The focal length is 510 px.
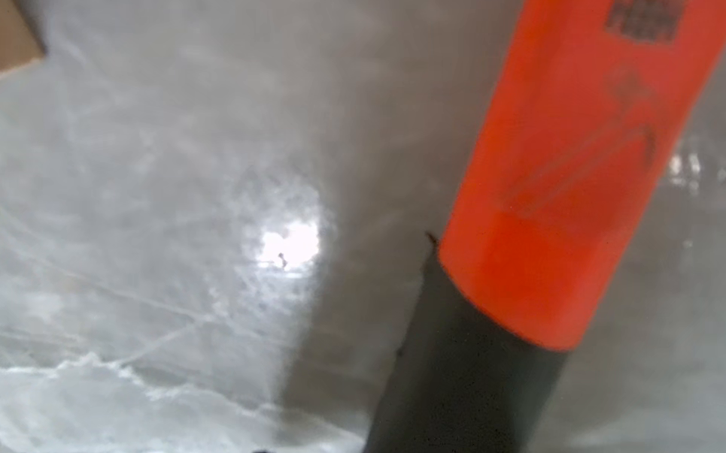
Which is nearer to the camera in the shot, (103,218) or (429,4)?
(429,4)

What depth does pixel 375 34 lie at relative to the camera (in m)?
0.06

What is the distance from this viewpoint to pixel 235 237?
8.4 cm

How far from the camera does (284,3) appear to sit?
0.209 ft

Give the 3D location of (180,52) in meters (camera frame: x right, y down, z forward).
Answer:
(-0.025, -0.023, 0.070)

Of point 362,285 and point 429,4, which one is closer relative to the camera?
point 429,4

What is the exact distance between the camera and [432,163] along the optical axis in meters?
0.07

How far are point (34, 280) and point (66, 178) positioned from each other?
25mm

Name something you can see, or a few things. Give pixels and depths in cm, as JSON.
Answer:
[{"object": "black handle", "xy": [446, 393], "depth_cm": 6.8}]

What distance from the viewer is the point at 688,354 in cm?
7.7

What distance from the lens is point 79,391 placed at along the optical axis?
0.11 metres

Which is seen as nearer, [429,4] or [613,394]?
[429,4]

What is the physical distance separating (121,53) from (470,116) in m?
0.05

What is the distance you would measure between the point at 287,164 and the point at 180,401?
0.06m

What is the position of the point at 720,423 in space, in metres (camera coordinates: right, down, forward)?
(0.058, 0.029, 0.082)

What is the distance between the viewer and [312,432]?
0.339ft

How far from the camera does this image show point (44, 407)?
4.62 inches
